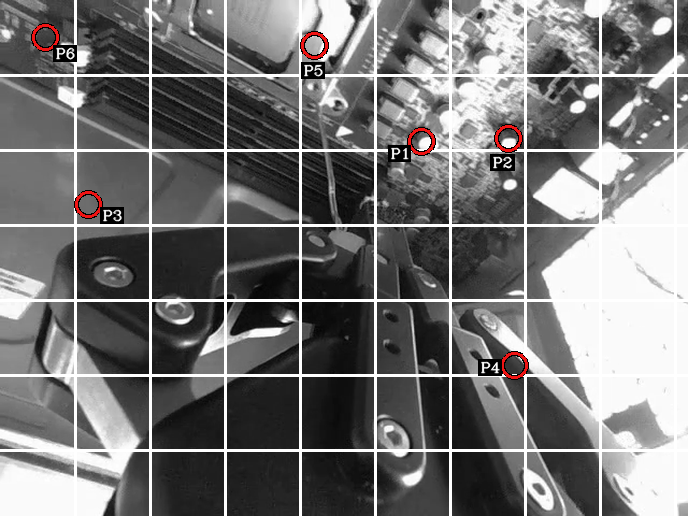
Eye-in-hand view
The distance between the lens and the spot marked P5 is 17.2 centimeters.
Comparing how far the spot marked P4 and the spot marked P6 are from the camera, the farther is the spot marked P6.
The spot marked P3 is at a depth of 17.5 centimeters.
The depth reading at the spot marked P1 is 19.4 centimeters.
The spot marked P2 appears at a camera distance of 18.5 centimeters.
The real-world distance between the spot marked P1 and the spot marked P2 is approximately 3.8 centimeters.
